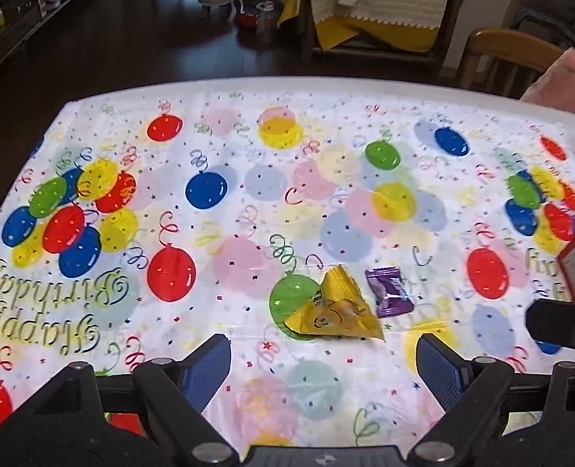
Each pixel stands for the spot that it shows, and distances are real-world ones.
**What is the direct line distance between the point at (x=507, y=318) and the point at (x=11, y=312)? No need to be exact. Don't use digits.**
Forty-two centimetres

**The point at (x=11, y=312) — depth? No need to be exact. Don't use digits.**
Twenty-five centimetres

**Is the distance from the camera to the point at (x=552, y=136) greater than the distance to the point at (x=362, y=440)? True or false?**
True

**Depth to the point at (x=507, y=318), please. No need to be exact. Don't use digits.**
Twenty-seven centimetres

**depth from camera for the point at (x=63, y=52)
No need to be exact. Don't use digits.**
Two hundred ten centimetres

